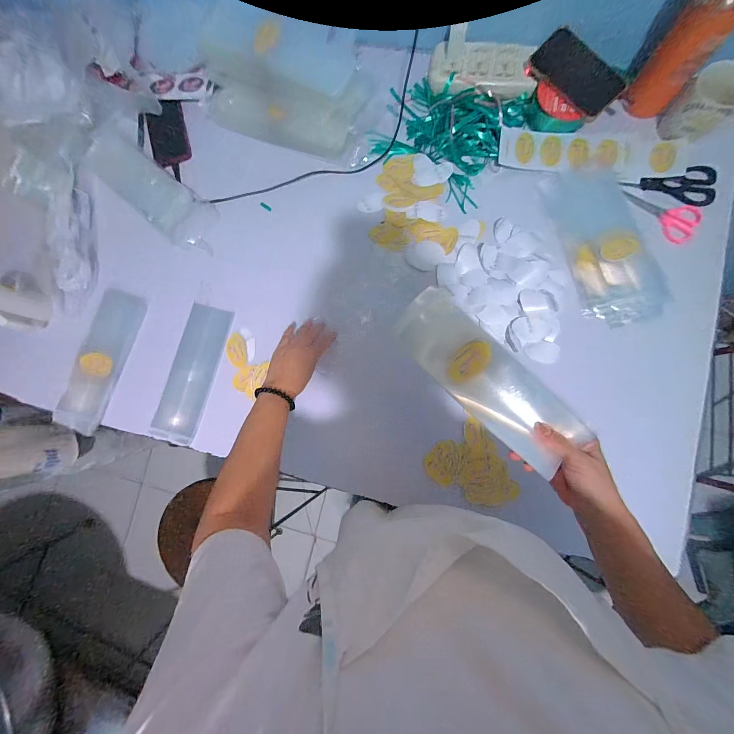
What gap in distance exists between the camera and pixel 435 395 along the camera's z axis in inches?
22.27

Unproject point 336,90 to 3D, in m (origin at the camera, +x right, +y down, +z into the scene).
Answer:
(-0.059, -0.527, 0.597)

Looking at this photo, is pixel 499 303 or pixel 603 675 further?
pixel 499 303

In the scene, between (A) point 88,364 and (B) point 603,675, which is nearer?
(B) point 603,675

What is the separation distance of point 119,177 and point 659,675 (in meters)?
1.058

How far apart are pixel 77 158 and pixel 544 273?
3.264 ft

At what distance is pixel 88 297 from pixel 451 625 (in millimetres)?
827

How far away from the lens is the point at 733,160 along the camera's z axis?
1.932 ft

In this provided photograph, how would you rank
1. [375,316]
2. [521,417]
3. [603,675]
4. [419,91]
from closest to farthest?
1. [603,675]
2. [521,417]
3. [375,316]
4. [419,91]

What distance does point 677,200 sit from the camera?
0.569m

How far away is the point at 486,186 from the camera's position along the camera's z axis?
0.612 meters

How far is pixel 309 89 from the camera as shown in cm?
60.8

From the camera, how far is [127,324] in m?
0.641

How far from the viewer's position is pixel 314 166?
668 mm

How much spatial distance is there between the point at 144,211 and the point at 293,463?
60.2cm

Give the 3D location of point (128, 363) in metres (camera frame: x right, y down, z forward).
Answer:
(-0.483, -0.008, 0.633)

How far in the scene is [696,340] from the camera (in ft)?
1.824

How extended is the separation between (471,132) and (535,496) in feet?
2.239

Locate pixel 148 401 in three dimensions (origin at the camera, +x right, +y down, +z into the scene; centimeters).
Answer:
(-43.4, 6.8, 62.3)

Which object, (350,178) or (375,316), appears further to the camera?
(350,178)

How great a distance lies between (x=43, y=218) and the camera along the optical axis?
2.155 ft

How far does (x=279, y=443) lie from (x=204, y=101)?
2.420 feet

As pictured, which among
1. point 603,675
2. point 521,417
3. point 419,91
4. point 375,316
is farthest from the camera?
point 419,91
